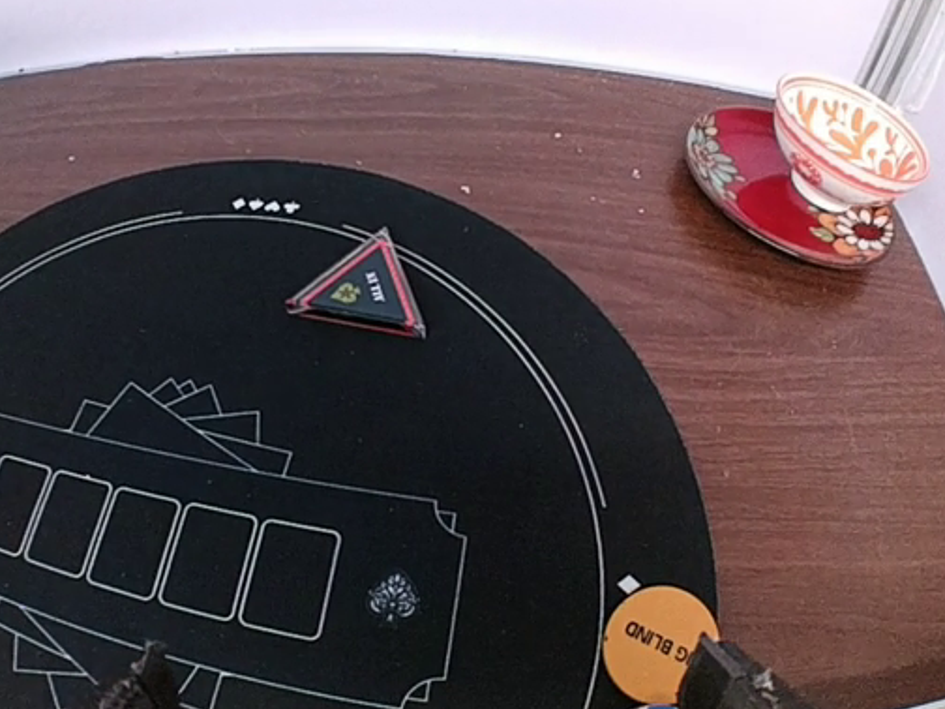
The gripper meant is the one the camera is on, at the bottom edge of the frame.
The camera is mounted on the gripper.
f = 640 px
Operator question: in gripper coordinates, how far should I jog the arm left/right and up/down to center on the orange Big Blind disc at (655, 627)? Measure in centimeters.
8.8 cm to the right, 10.1 cm down.

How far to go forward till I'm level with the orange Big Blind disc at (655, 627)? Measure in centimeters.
Approximately 9.8 cm.

